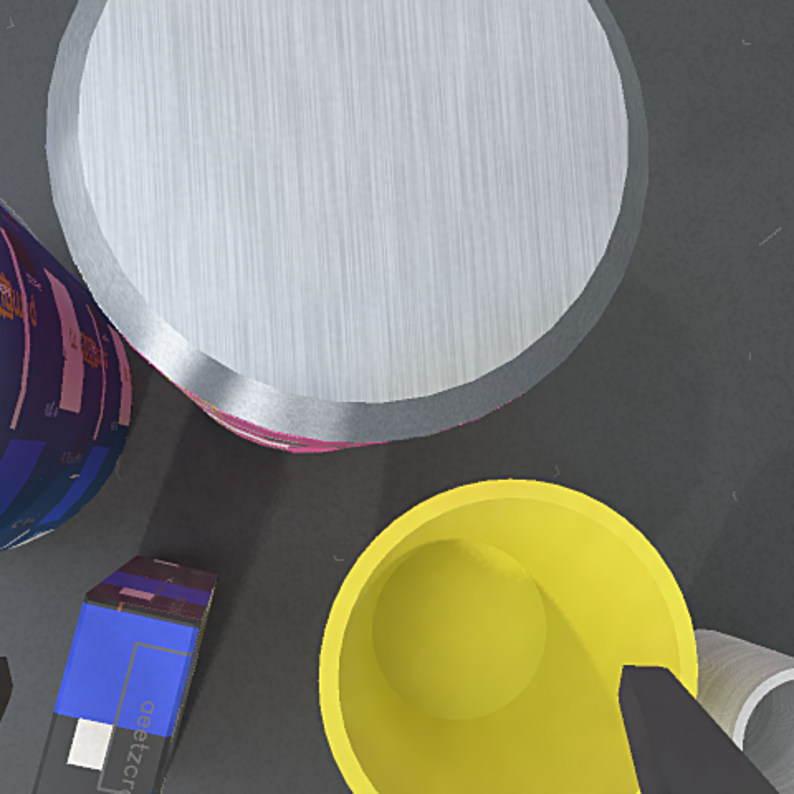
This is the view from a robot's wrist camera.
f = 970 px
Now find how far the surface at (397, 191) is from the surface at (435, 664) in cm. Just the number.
14
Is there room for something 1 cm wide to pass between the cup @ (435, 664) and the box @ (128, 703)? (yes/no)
yes
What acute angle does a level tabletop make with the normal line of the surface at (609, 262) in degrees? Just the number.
46
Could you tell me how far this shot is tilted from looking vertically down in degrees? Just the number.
9
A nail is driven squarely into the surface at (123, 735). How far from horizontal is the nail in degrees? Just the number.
90
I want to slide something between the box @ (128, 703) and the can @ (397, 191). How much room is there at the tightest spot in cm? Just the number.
3
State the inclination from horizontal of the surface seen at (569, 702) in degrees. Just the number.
76
